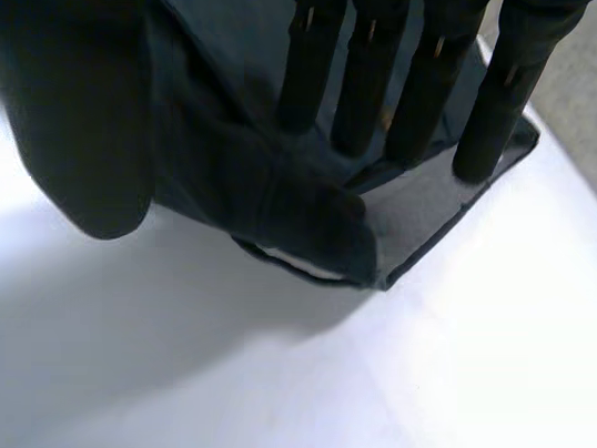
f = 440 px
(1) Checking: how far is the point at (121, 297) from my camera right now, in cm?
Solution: Looks like 14.5 cm.
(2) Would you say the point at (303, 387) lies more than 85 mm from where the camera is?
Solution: Yep
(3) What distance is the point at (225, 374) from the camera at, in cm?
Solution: Looks like 15.2 cm.
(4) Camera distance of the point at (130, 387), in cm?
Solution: About 13.5 cm.
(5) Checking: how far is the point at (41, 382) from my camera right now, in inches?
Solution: 4.9 in from the camera.
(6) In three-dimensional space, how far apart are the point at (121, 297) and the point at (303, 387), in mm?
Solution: Best guess: 74 mm.
